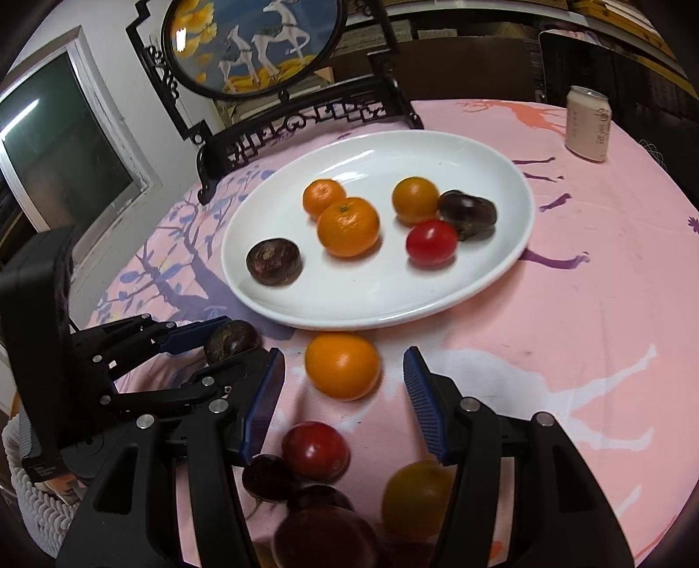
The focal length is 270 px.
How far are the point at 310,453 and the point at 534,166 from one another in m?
0.320

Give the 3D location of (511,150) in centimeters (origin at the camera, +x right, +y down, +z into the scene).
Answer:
(19.8, -16.1, 24.8)

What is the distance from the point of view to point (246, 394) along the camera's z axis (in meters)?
0.084

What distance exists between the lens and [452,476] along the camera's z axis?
79mm

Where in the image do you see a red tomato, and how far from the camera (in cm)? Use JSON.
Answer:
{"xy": [315, 451], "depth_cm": 10.1}

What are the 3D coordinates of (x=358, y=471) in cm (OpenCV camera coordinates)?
(0.6, 9.4, 11.2)

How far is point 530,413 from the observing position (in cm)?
10.0

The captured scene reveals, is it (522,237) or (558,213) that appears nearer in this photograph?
(522,237)

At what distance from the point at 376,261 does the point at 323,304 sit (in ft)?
0.156

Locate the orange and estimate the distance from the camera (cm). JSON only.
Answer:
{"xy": [342, 366], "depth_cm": 12.2}

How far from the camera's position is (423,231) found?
0.156 metres

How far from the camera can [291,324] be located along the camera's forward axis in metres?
0.139

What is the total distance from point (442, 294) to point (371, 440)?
89 mm

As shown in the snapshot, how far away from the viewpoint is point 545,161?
0.218 metres

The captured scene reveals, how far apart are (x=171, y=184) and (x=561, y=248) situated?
146.2 centimetres

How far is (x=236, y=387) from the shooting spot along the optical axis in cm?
8.8

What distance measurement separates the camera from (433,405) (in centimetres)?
7.9

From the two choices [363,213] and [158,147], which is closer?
[363,213]

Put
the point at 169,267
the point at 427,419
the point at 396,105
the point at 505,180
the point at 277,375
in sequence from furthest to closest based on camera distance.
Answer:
the point at 396,105
the point at 169,267
the point at 505,180
the point at 277,375
the point at 427,419
